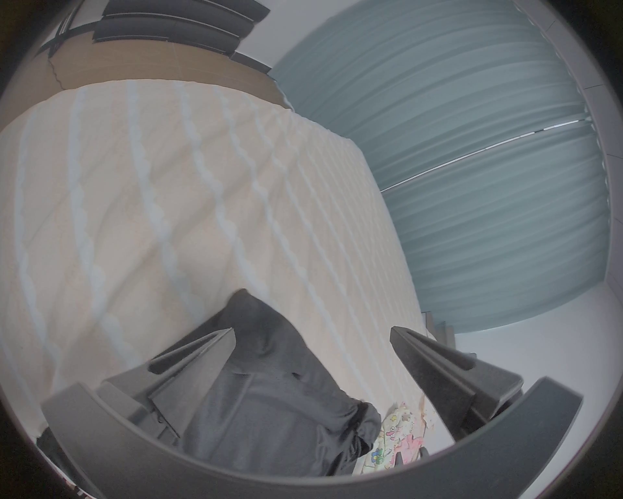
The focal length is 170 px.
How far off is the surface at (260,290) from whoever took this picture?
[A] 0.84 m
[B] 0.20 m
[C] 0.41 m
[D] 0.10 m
[B]
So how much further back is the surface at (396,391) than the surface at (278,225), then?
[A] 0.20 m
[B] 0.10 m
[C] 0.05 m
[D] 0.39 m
[A]
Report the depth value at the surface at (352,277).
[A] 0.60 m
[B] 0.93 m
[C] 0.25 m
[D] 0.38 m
[D]
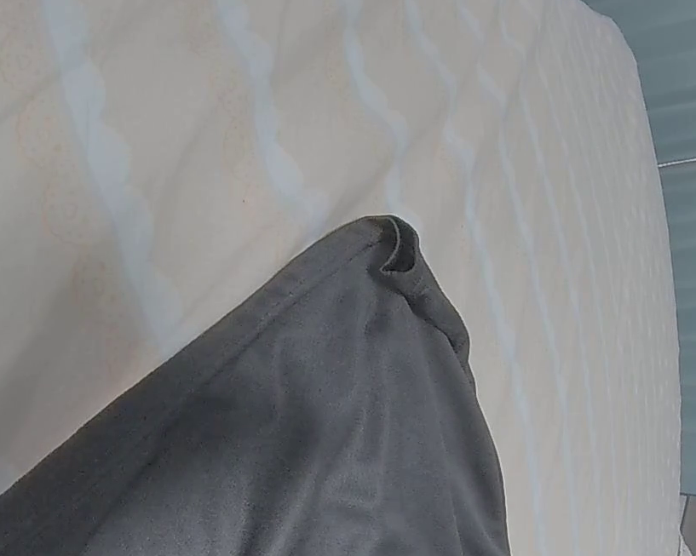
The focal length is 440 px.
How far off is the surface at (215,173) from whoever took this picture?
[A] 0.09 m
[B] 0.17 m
[B]
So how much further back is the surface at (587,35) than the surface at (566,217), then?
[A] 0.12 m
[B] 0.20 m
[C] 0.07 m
[B]
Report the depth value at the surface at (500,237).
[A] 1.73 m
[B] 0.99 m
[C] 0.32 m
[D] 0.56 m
[C]
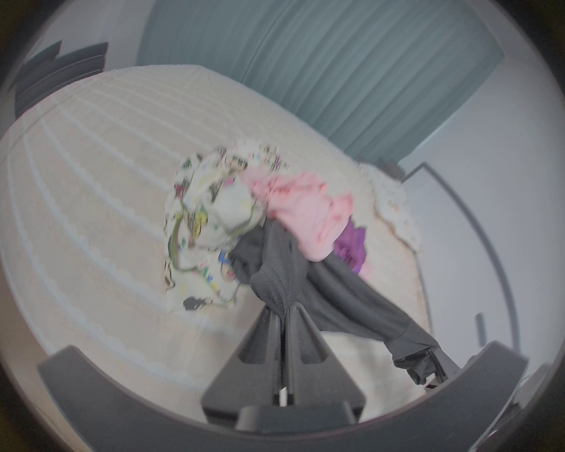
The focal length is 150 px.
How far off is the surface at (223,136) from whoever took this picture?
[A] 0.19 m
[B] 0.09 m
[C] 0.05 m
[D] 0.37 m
[D]
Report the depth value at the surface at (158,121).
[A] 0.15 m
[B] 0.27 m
[B]
